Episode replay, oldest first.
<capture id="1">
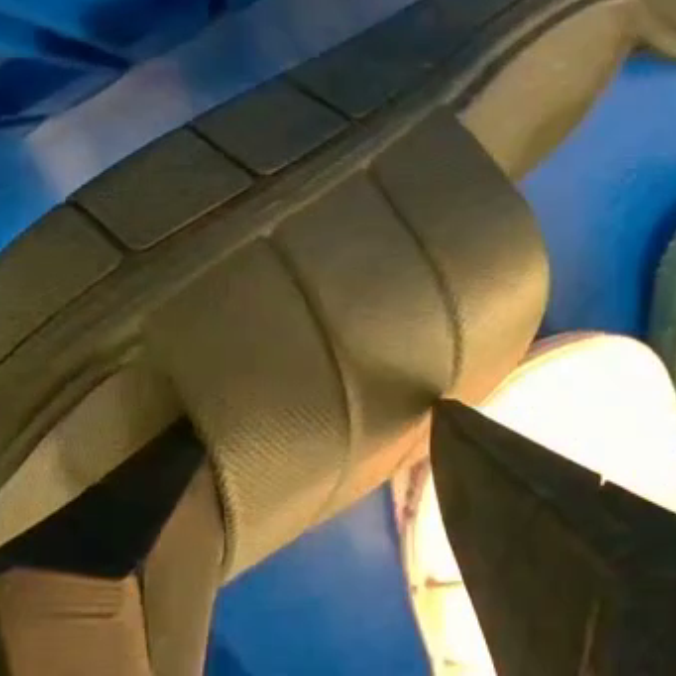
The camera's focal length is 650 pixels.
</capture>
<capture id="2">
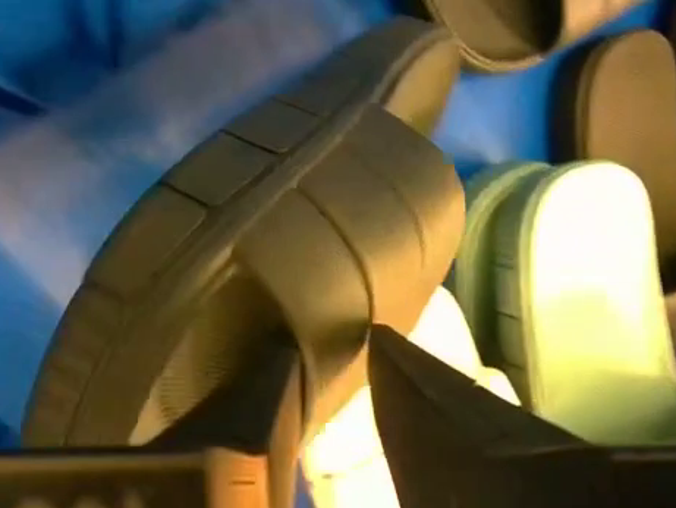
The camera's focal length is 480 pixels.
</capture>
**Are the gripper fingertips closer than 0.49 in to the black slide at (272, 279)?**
Nope.

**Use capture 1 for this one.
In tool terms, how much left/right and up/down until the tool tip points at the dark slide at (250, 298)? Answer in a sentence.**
Adjust 0.6 in to the left and 1.0 in up.

